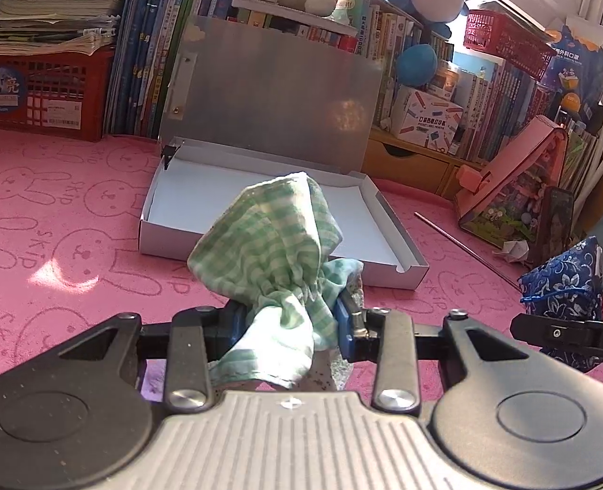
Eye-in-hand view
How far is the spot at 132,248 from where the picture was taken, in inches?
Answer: 11.9 inches
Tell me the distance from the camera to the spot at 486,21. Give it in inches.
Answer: 21.7 inches
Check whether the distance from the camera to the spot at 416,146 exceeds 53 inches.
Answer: no
